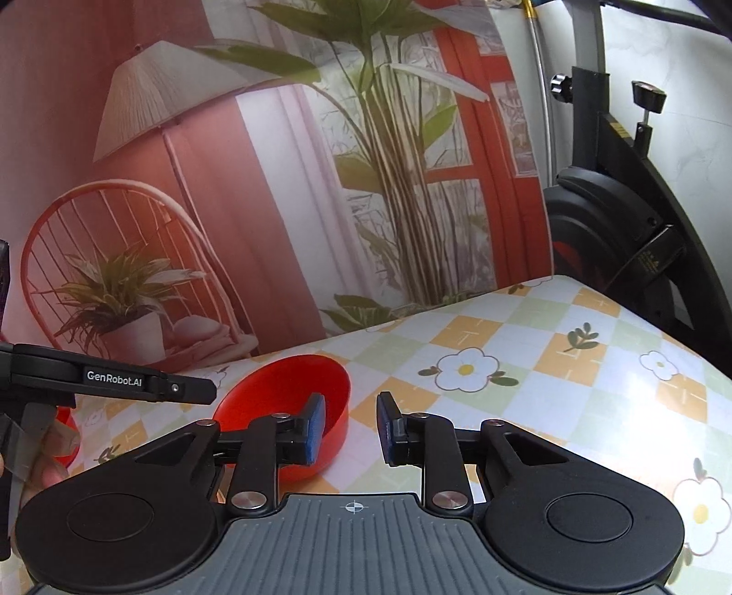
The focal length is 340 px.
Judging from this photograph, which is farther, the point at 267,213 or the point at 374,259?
the point at 374,259

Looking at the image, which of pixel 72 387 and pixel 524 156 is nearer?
pixel 72 387

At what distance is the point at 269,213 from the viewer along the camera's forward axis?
1.513 ft

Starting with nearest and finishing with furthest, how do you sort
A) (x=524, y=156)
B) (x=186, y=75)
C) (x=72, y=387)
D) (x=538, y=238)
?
(x=72, y=387)
(x=186, y=75)
(x=524, y=156)
(x=538, y=238)

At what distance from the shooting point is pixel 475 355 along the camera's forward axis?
0.30 m

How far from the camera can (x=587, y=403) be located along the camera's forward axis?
209 mm

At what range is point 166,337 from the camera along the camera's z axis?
1.777 ft

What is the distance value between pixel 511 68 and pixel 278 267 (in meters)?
0.48

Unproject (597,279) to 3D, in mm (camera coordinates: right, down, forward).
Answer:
(446, -73, 495)

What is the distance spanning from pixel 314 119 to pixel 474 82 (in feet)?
0.79

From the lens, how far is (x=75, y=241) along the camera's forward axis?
0.41m

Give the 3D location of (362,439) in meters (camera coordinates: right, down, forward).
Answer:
(0.010, 0.095, 0.263)

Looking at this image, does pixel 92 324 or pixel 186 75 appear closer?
pixel 186 75

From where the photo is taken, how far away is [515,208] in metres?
0.46

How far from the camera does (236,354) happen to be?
56.7 centimetres

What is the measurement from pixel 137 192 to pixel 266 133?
0.681 ft

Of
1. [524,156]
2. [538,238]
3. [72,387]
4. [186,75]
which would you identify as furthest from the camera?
[538,238]

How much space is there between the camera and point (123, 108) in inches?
13.03

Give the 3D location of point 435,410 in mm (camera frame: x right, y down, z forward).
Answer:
(70, 73, 264)

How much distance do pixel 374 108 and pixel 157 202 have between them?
1.093ft

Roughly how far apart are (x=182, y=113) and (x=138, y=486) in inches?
18.69

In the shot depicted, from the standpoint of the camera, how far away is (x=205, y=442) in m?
0.08

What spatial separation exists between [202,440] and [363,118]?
0.45m
